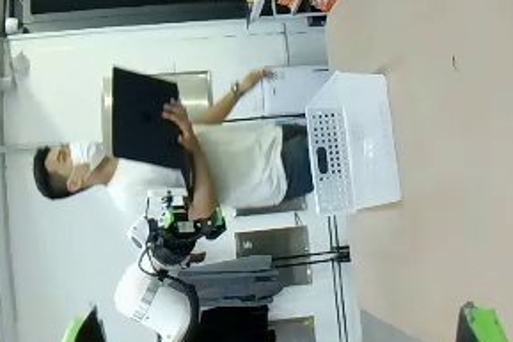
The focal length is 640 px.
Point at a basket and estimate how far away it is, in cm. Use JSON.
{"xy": [350, 112], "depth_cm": 92.4}
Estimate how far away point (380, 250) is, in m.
1.060
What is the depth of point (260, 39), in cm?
442.3
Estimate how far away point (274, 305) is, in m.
4.177
